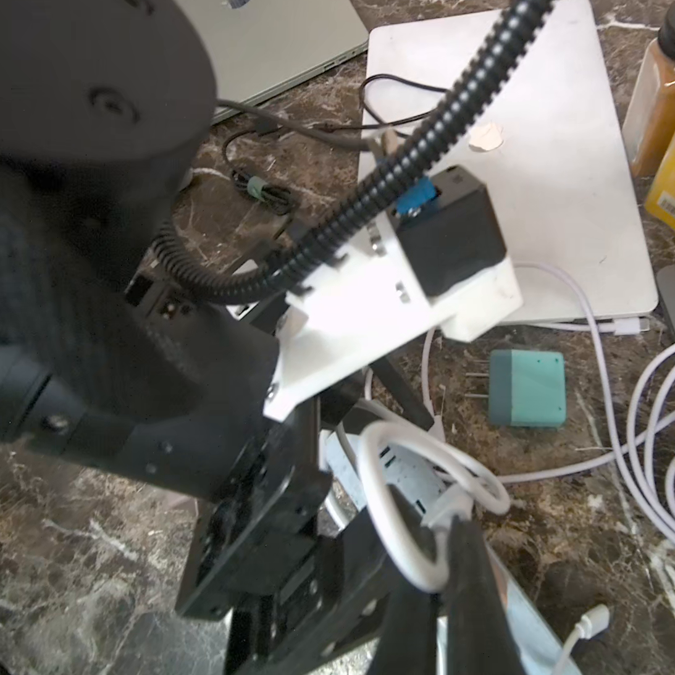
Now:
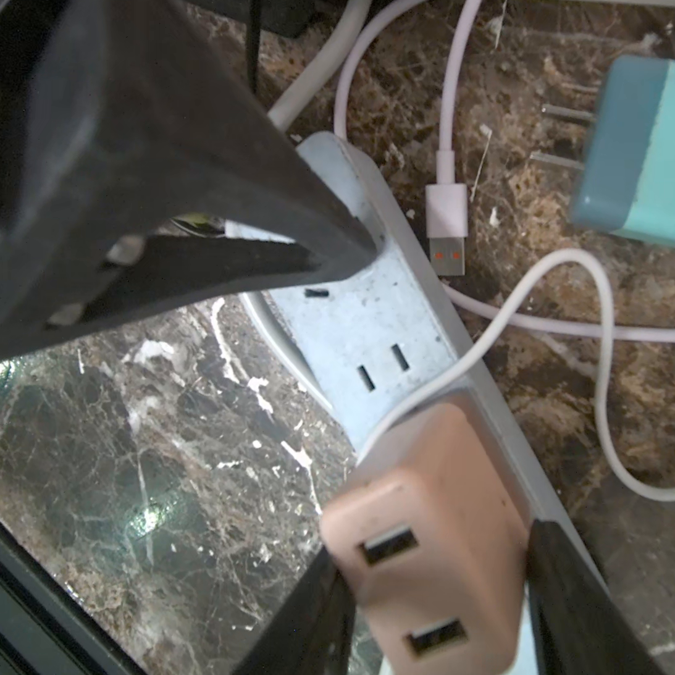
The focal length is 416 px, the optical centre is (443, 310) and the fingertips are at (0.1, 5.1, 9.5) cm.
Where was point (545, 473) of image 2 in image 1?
[509, 573]
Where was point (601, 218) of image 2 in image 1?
[500, 418]
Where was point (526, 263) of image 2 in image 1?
[474, 449]
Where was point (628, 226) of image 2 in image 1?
[514, 420]
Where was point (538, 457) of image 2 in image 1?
[505, 567]
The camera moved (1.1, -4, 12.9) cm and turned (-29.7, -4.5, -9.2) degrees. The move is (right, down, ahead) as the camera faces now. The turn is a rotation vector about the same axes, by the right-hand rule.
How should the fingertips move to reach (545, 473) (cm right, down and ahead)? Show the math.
Same point in image 1: (509, 573)
Lens distortion: small, but non-square pixels can throw off triangulation
Depth ≈ 13.8 cm
Right of the camera ≈ 3.4 cm
Down from the camera ≈ 5.1 cm
From the fingertips = (right, down, depth) - fingertips = (3.4, 5.1, 13.8) - (0.1, 5.1, 9.5) = (3.3, 0.0, 4.3) cm
Between the fingers? no
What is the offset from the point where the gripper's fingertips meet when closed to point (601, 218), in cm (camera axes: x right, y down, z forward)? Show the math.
Same point in image 1: (500, 418)
Lens distortion: small
Without the rotation = (500, 418) rotated by (29.7, 4.5, 9.2) degrees = (534, 209)
Parallax in x = 534 - 601 = -67 px
Pixels from centre = 534 - 443 = 91 px
Depth = (focal length × move right - pixels from centre × move ahead) / parallax = (416 × 1.1 - 91 × 12.9) / (-67) = (457.6 - 1173.9) / (-67) = -716.3 / (-67) = 10.7 cm
Right of the camera = (x - centre x) × depth / focal length = (601 - 443) × 10.7 / 416 = 4.1 cm
Down from the camera = (y - centre y) × depth / focal length = (218 - 310) × 10.7 / 416 = -2.4 cm
From the fingertips = (right, down, depth) - fingertips = (4.1, -2.4, 10.7) - (0.1, 5.1, 9.5) = (4.0, -7.5, 1.2) cm
Between the fingers? no
